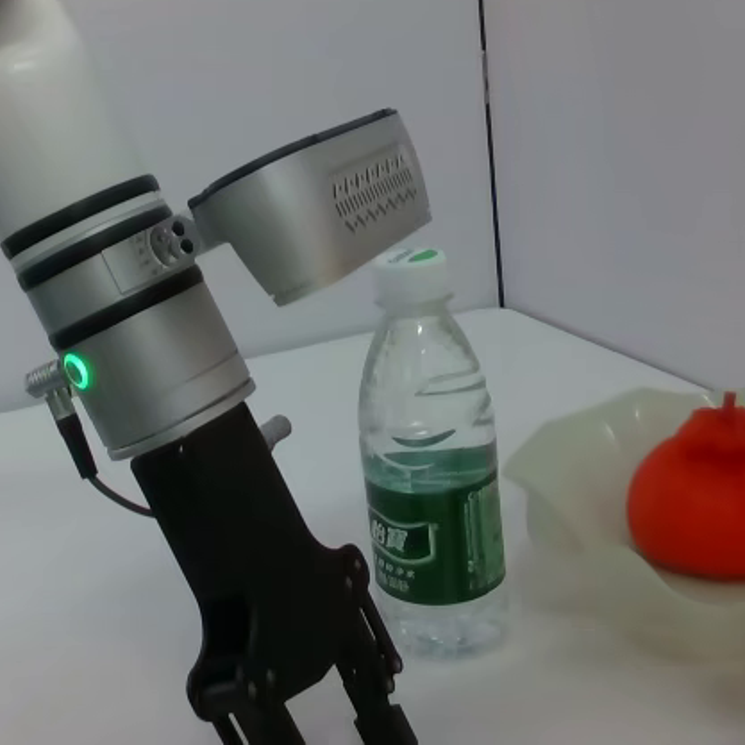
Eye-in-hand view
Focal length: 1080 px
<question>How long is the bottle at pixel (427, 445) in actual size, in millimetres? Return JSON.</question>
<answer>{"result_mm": 180}</answer>
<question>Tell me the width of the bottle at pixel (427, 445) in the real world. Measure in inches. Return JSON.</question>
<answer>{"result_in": 2.2}</answer>
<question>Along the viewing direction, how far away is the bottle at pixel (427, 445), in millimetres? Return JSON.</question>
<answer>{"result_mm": 453}</answer>
